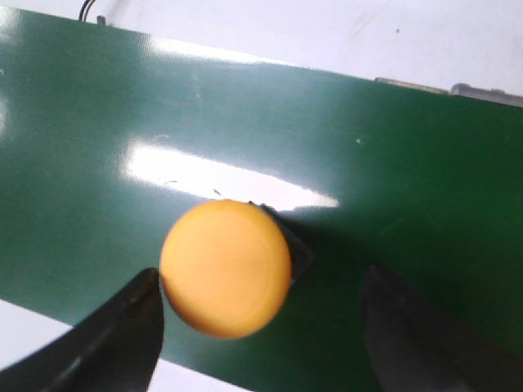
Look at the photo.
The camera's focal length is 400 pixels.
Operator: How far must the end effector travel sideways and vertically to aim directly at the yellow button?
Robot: left 12 millimetres and up 15 millimetres
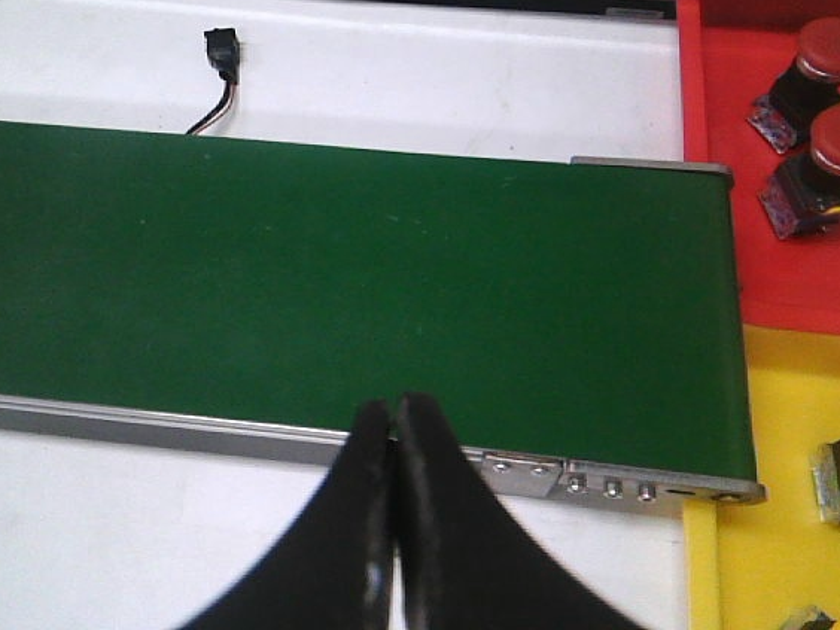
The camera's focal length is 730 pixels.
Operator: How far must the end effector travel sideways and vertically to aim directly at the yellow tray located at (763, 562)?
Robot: right 166 millimetres and down 180 millimetres
